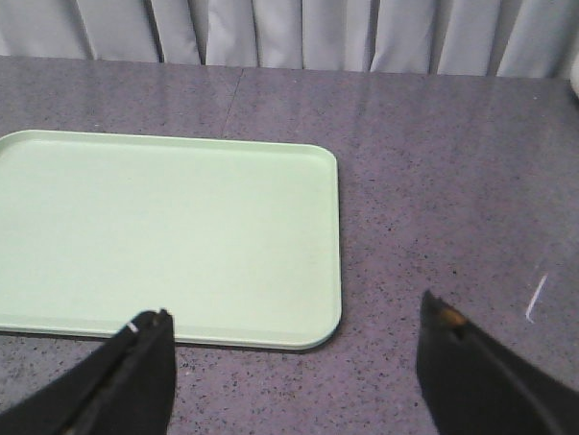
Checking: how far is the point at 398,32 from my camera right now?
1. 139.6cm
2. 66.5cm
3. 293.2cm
2
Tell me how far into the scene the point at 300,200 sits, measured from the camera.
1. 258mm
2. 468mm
2
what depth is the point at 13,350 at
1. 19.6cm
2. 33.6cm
2
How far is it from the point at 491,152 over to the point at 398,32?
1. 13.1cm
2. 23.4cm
2
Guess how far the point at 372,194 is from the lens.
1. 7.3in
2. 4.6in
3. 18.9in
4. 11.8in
3
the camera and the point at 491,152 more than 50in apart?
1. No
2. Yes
1
